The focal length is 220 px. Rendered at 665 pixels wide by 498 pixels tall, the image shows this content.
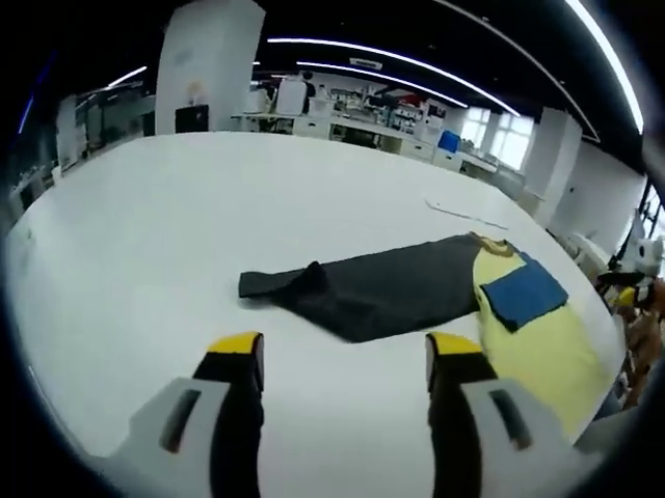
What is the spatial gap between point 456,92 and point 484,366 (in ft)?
25.508

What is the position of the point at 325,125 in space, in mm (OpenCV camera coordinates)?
(-174, -1234, 2044)

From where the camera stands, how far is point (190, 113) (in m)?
1.569

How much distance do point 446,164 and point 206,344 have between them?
2.725 m

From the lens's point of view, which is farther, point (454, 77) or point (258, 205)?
point (454, 77)

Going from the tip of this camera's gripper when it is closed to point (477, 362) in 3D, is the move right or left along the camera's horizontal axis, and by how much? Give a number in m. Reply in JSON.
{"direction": "right", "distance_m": 0.059}

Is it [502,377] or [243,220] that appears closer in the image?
[502,377]

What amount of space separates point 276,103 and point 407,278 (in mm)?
2376

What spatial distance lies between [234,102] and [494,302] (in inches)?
122.22

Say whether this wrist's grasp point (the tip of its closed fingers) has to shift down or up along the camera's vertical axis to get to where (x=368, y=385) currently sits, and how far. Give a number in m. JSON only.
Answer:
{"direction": "down", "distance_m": 0.067}

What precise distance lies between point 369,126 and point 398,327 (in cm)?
258.0

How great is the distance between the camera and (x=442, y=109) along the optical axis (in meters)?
4.420

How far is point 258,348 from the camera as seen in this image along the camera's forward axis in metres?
0.092

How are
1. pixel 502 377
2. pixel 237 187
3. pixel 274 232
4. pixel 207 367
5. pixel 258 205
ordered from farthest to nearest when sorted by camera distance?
pixel 237 187 → pixel 258 205 → pixel 274 232 → pixel 502 377 → pixel 207 367

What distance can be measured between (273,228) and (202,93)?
249.0cm

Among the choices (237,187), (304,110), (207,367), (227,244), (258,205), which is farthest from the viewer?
(304,110)

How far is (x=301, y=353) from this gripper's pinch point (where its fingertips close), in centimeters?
6.9

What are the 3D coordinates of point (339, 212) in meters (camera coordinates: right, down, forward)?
(-0.006, -0.055, 0.386)

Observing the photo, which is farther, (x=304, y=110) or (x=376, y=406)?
(x=304, y=110)

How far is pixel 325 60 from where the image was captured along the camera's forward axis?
4.708m

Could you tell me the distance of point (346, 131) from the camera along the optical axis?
3.053 meters

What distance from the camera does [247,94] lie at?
1.823m

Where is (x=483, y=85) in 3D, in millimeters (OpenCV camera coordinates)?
(3518, -3934, 3501)

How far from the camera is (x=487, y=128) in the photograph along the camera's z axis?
4936mm

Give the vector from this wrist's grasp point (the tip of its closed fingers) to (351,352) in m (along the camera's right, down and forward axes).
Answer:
(0.011, 0.046, 0.053)

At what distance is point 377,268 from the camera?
27.5cm

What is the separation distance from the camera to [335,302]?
0.703 feet
